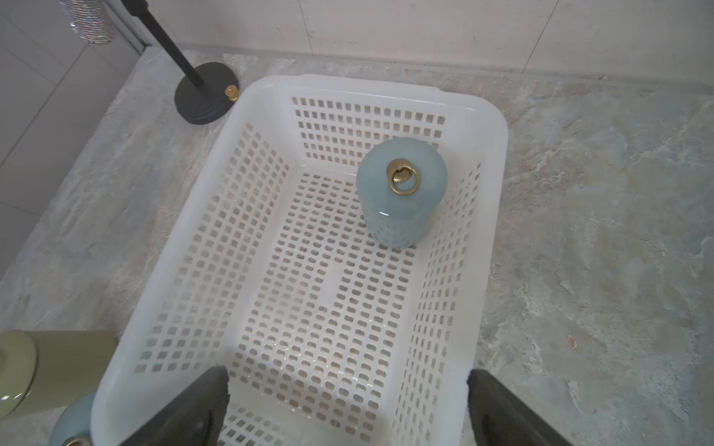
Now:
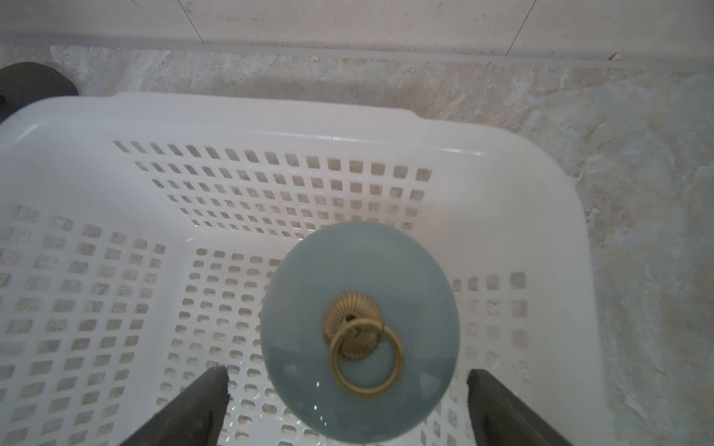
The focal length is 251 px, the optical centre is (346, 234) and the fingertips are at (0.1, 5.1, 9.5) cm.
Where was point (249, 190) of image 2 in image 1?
[349, 130]
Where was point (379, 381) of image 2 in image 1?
[409, 189]
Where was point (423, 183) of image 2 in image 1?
[440, 125]
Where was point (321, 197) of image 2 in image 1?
[386, 135]
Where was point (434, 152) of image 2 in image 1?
[446, 106]
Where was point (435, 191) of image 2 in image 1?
[446, 131]
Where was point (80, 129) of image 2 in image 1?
[282, 89]
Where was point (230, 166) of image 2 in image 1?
[344, 114]
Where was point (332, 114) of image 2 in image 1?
[401, 88]
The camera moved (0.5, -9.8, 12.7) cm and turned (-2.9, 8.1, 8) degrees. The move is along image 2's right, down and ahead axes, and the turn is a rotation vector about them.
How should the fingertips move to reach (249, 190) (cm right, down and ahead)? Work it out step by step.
Match in image 1: (349, 130)
Lens distortion: small, but non-square pixels can throw off triangulation
Estimated depth ≈ 15.3 cm
Right of the camera ≈ -5.9 cm
Down from the camera ≈ -2.5 cm
Offset = (right, down, depth) - fingertips = (-5.9, -2.5, 15.3) - (0.1, 5.1, 9.5) = (-6.0, -7.6, 5.8) cm
Between the fingers? no
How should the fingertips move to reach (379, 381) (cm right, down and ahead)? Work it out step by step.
Match in image 1: (409, 189)
Lens distortion: small, but non-square pixels can throw off triangulation
Estimated depth ≈ 8.7 cm
Right of the camera ≈ 1.2 cm
Down from the camera ≈ 4.8 cm
Offset = (right, down, depth) - fingertips = (1.2, 4.8, 8.7) - (0.1, 5.1, 9.5) = (1.1, -0.3, -0.8) cm
Between the fingers? yes
